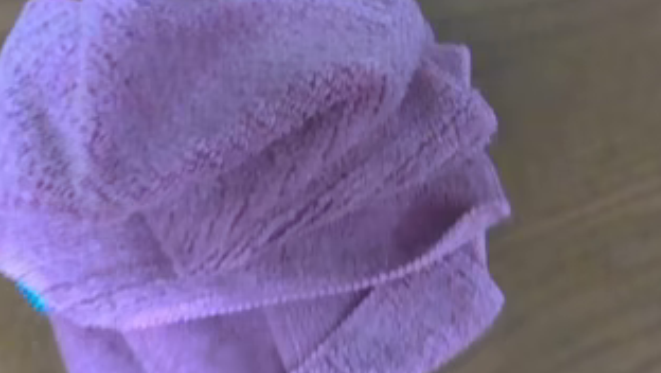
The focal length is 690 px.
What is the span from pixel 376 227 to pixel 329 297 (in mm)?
25

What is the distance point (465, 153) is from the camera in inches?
8.51

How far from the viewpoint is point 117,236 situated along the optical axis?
215 mm

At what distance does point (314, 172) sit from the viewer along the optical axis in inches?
8.02

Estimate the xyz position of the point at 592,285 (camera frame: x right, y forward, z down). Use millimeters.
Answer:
(100, 270, 38)

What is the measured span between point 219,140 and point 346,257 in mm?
51

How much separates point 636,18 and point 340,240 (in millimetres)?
185

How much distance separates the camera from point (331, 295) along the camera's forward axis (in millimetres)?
207

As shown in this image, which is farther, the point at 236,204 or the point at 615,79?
the point at 615,79

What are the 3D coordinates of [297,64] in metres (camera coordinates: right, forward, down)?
(-0.010, 0.202, -0.035)

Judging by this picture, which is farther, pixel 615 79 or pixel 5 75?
pixel 615 79

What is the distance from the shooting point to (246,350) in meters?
0.21

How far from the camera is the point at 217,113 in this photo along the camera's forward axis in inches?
7.61

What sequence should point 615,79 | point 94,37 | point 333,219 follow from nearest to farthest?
point 94,37, point 333,219, point 615,79

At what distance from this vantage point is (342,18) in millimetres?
213

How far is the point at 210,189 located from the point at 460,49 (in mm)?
94

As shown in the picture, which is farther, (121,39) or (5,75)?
(5,75)

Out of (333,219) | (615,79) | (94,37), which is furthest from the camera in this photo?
(615,79)

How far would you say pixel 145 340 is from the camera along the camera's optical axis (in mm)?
215

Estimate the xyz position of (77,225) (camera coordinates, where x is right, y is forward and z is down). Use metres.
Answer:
(-0.079, 0.209, 0.012)

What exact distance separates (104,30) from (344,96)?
69mm

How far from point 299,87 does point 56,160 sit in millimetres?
75

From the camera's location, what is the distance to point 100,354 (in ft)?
0.74
